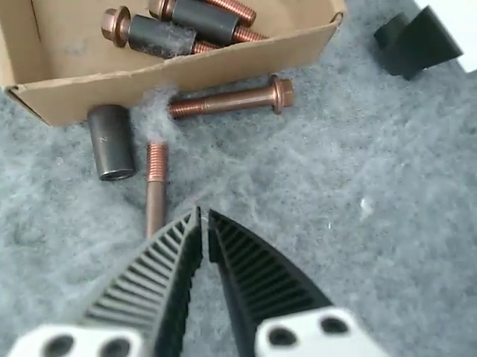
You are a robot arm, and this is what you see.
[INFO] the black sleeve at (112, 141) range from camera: 16 cm.
